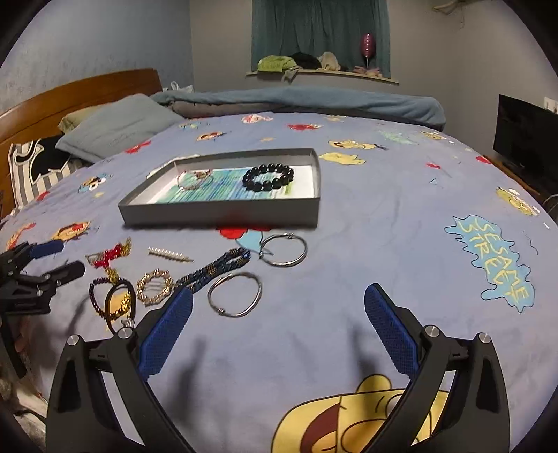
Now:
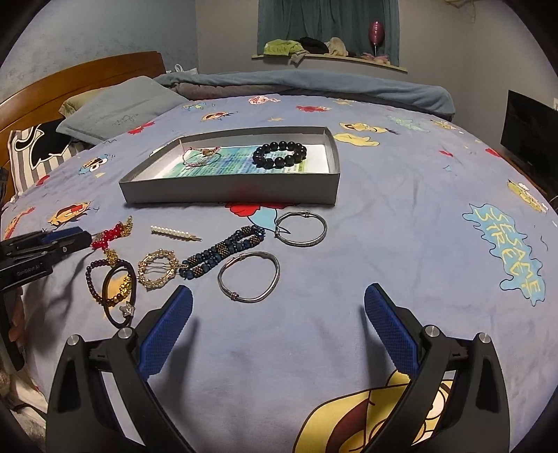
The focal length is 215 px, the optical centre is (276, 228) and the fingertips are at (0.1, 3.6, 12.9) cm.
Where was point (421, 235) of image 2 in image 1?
[399, 252]
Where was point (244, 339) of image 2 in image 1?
[229, 349]
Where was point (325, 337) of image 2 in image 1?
[300, 348]
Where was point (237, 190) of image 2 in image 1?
[227, 214]
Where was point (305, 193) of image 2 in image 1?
[289, 216]
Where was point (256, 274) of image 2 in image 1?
[241, 292]
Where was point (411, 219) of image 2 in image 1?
[390, 236]
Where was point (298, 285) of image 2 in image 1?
[278, 302]
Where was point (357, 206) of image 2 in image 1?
[338, 226]
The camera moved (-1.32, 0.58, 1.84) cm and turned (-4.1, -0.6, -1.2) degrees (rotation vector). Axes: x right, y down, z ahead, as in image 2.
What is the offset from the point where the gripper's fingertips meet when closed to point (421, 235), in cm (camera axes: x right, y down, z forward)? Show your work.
Same point in image 1: (399, 252)
Lens distortion: too large to triangulate
Estimated depth ≈ 17.0 cm
Right of the camera ≈ 13.7 cm
Down from the camera ≈ 0.7 cm
Offset = (right, down, depth) - fingertips = (13.7, 0.7, 17.0) - (0.1, 3.6, 12.9) = (13.6, -2.9, 4.1) cm
Between the fingers? no
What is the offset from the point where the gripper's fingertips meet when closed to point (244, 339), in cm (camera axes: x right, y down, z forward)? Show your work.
Same point in image 1: (229, 349)
Lens distortion: too large to triangulate
Estimated depth ≈ 11.5 cm
Right of the camera ≈ -1.9 cm
Down from the camera ≈ 6.7 cm
Offset = (right, down, depth) - fingertips = (-1.9, 6.7, 11.5) - (0.1, 3.6, 12.9) = (-2.0, 3.1, -1.4) cm
Between the fingers? no
